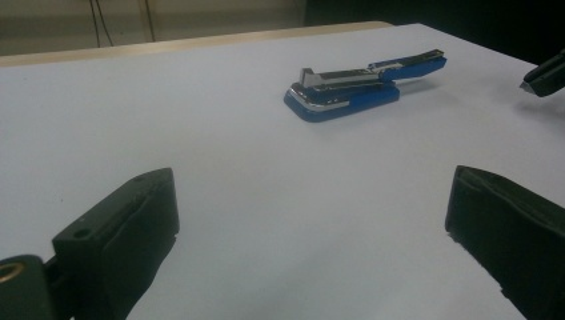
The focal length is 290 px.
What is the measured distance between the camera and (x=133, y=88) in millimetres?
301

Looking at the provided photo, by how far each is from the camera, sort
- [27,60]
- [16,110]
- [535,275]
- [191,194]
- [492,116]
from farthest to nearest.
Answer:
1. [27,60]
2. [492,116]
3. [16,110]
4. [191,194]
5. [535,275]

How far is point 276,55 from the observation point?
0.407 m

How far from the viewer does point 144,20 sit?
1.307m

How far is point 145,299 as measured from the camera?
0.475ft

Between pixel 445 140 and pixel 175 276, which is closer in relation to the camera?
pixel 175 276

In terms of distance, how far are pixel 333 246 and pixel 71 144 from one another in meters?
0.215

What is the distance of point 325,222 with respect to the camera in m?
0.193

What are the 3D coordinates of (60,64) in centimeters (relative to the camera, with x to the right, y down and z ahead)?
(-25.1, -10.8, 32.5)

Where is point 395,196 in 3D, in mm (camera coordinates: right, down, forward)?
(86, 28, 217)

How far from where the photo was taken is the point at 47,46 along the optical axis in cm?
113.0

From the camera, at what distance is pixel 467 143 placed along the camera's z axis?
0.281 metres

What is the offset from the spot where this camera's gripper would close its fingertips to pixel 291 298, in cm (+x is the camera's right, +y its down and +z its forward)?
(-0.6, 6.7, 4.0)

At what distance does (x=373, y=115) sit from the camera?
0.306 meters

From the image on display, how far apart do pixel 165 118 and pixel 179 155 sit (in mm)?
57

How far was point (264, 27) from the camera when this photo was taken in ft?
5.500

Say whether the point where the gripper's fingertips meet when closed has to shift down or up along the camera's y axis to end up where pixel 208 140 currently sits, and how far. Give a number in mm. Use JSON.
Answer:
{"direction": "up", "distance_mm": 23}

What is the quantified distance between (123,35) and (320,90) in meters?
1.346

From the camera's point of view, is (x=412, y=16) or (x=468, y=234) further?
(x=412, y=16)

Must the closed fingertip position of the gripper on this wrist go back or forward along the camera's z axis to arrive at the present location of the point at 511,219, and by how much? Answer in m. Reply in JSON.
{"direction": "back", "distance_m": 0.045}

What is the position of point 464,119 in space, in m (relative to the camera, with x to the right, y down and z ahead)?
(0.203, -0.044, 0.318)

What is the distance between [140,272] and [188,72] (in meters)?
0.309

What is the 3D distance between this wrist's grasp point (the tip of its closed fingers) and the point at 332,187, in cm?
11.0

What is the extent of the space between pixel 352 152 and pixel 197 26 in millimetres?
1471

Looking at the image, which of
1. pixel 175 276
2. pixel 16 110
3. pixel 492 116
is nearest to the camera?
pixel 175 276

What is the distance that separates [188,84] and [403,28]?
18.50 inches

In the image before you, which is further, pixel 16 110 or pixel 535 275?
pixel 16 110
